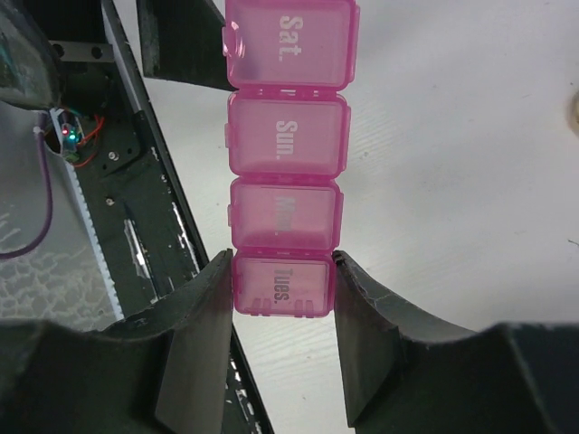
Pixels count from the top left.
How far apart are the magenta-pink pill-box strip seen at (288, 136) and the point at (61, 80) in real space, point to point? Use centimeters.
roughly 6.4cm

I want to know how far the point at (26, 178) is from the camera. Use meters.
roughly 0.457m

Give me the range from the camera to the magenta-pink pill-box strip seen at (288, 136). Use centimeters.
roughly 11.4cm

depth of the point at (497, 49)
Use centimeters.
roughly 28.8cm

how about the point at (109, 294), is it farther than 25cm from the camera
yes

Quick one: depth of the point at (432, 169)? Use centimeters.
roughly 30.3cm

